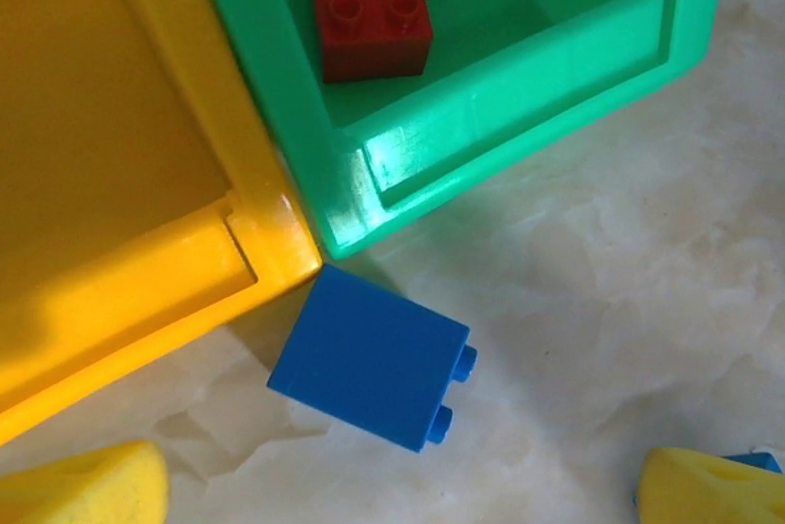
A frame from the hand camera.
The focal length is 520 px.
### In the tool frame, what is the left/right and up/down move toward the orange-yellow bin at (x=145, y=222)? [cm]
left 5.4 cm, up 3.6 cm

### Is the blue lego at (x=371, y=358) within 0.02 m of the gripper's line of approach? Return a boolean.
true

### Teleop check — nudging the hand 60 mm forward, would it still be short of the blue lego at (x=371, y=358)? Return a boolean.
false

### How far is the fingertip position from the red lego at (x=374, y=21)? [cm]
11.9 cm

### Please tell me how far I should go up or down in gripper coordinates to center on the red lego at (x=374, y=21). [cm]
up 7.4 cm

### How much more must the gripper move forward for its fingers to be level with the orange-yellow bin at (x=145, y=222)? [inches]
1.3 in

